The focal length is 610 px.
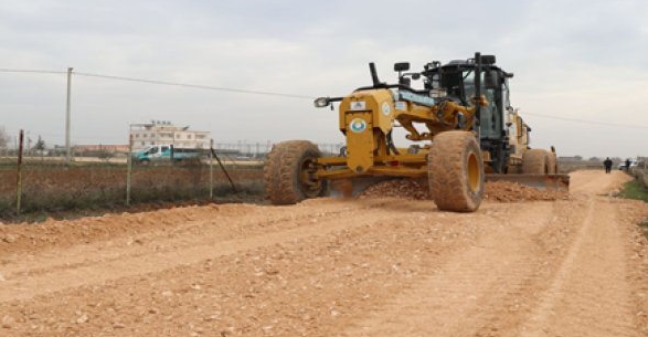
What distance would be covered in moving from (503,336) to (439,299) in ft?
3.35

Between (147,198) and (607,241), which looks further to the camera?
(147,198)

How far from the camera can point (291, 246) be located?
7274 millimetres

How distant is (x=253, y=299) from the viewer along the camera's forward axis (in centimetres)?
495

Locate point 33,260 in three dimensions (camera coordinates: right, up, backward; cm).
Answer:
(-324, -102, -686)

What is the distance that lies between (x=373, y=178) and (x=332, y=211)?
9.64 feet

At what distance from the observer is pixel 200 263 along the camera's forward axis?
6415 millimetres

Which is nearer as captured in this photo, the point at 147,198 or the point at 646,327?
the point at 646,327

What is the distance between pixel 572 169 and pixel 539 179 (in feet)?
203

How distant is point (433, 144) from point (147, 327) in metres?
7.62

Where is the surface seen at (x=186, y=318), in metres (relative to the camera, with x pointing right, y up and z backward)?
(-0.99, -1.08, -4.42)

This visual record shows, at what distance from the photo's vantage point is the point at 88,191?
46.9 ft

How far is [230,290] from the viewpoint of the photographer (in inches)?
207

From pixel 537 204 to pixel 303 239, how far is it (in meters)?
6.92

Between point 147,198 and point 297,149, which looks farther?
point 147,198

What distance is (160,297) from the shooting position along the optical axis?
16.3 ft

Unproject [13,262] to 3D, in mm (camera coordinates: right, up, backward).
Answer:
(-3414, -1033, -6760)

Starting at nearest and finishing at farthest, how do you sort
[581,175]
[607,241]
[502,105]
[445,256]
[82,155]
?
[445,256] < [607,241] < [502,105] < [82,155] < [581,175]

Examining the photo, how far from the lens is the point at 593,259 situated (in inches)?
281

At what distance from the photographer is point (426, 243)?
7597mm

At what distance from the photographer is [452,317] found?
4587mm

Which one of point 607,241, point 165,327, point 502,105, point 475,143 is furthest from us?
point 502,105

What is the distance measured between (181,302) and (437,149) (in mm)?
6825
